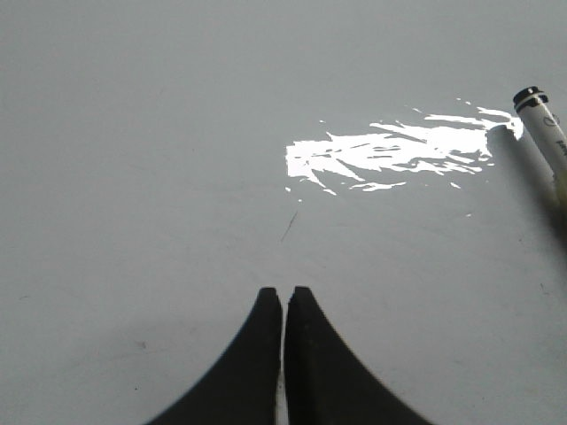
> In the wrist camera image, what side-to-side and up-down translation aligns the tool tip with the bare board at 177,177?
In the wrist camera view, aligning the jaws with the bare board at 177,177 takes a move of 5.2 centimeters to the left and 0.2 centimeters up.
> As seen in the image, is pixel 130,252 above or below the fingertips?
Pixel 130,252 appears above the fingertips in the image.
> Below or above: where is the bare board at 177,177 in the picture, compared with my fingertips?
In the picture, the bare board at 177,177 is above the fingertips.
